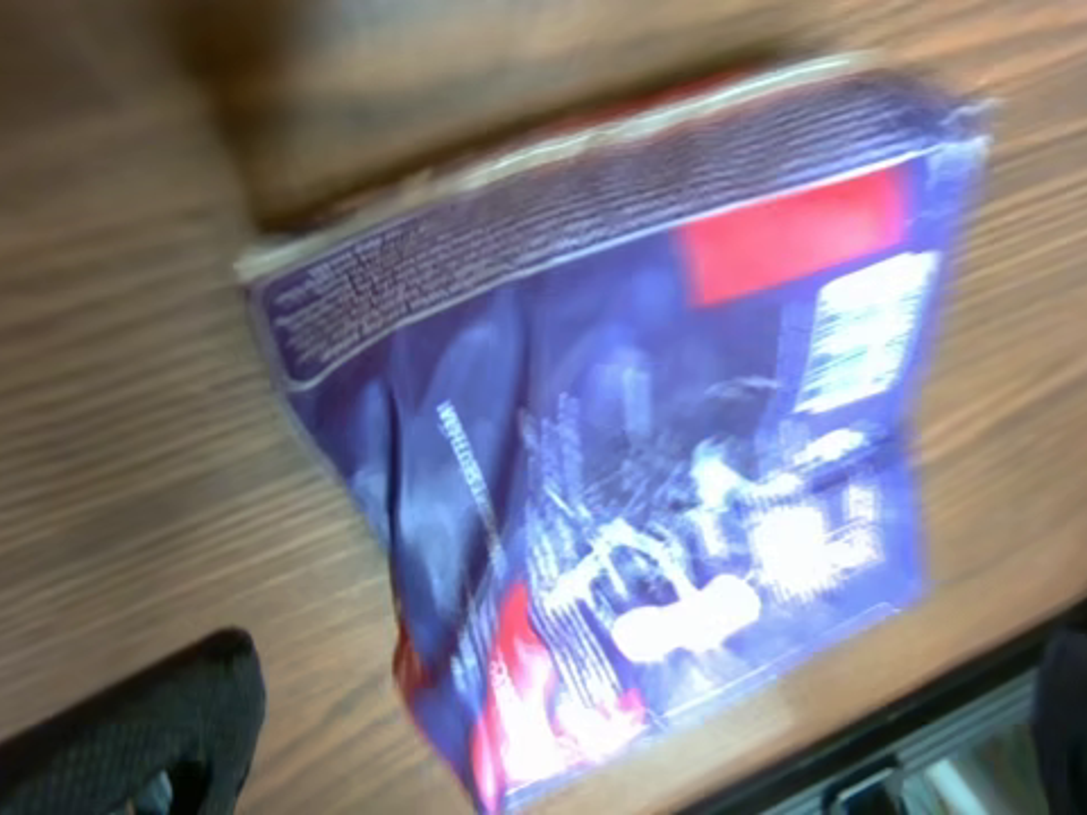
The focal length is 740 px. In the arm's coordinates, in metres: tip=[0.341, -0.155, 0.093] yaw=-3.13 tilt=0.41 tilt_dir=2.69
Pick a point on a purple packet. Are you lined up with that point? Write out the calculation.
Purple packet: at (598, 338)
Going straight down, the gripper lands at: (540, 464)
Offset right in the picture ≈ 0.011 m
Offset up in the picture ≈ 0.023 m
Picture right, in the arm's axes = (cos(yaw), sin(yaw)) = (cos(-3.13), sin(-3.13)) = (-1.000, -0.012)
Picture up, in the arm's axes = (-sin(yaw), cos(yaw)) = (0.012, -1.000)
Move = offset right × picture right + offset up × picture up = 0.011 × (-1.000, -0.012) + 0.023 × (0.012, -1.000) = (-0.011, -0.023) m
Target = tip + move = (0.341, -0.155) + (-0.011, -0.023) = (0.330, -0.178) m
Length of the move = √((-0.011)² + (-0.023)²) = 0.025 m
Lined up (within 0.02 m)? 0.025 ≥ 0.02, so no
